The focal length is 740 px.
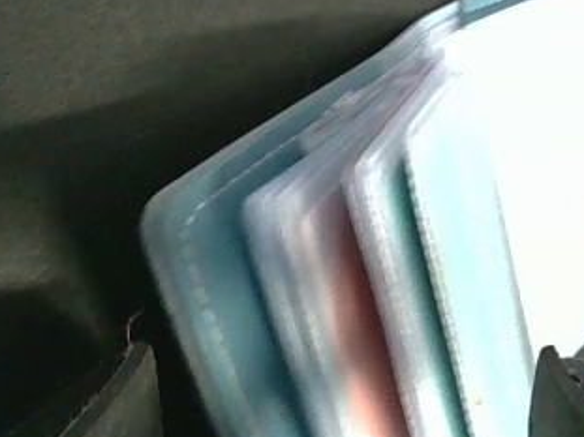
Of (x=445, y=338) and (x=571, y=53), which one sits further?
(x=571, y=53)

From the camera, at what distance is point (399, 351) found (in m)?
0.11

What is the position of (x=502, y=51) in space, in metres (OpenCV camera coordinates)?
(0.047, -0.038, 0.161)

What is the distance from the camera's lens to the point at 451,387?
112 mm

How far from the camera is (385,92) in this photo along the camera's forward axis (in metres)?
0.13

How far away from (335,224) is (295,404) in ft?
0.09

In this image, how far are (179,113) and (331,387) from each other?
46 mm

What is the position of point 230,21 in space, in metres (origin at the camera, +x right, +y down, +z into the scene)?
(-0.010, -0.032, 0.118)

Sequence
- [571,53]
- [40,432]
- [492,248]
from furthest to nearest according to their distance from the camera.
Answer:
[571,53] → [492,248] → [40,432]

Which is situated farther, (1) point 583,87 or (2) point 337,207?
(1) point 583,87

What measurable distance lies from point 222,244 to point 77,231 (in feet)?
0.07

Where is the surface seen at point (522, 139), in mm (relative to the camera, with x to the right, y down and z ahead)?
(53, -18, 164)

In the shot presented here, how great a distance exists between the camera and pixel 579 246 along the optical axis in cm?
18.0

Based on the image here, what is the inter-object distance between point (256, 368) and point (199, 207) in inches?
0.94

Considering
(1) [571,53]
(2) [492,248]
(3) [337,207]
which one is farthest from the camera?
(1) [571,53]

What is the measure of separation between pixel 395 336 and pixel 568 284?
91 mm

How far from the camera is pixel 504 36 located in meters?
0.16

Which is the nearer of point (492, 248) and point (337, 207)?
point (337, 207)

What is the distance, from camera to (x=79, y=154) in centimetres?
10.3

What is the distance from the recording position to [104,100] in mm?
104

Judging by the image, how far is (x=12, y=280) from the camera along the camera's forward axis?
0.10m

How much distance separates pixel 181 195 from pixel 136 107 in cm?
1.5

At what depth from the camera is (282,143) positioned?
120 mm
